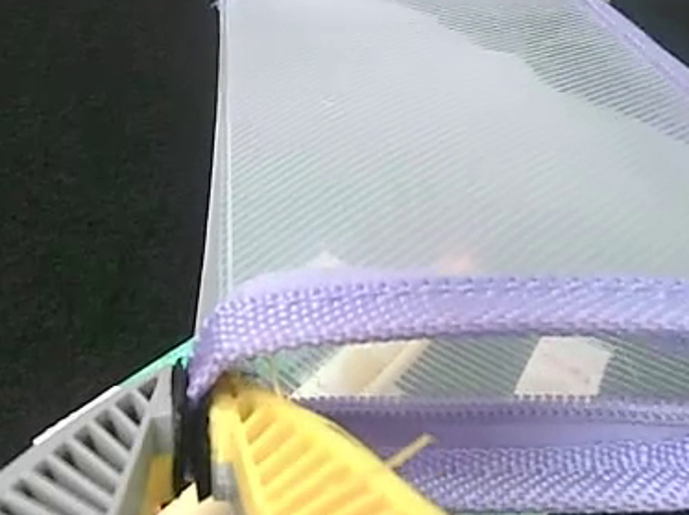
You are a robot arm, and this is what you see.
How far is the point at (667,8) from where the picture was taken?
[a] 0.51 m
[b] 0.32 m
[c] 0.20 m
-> [b] 0.32 m
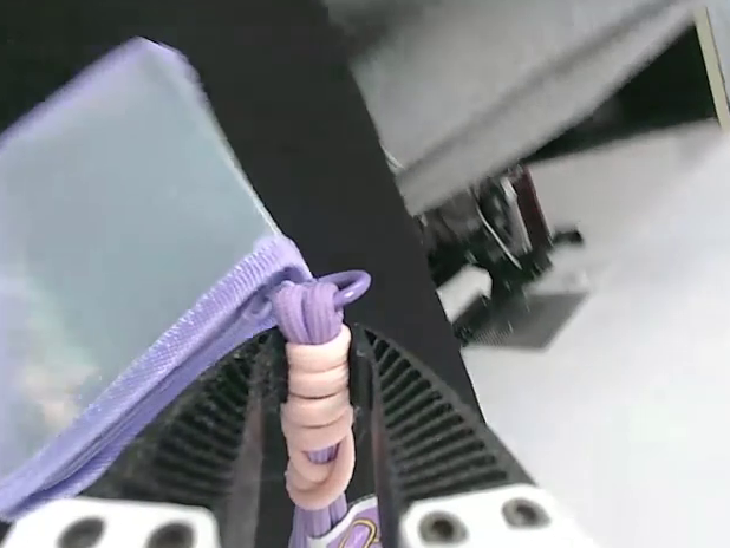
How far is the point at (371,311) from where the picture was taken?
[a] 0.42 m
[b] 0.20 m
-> [a] 0.42 m
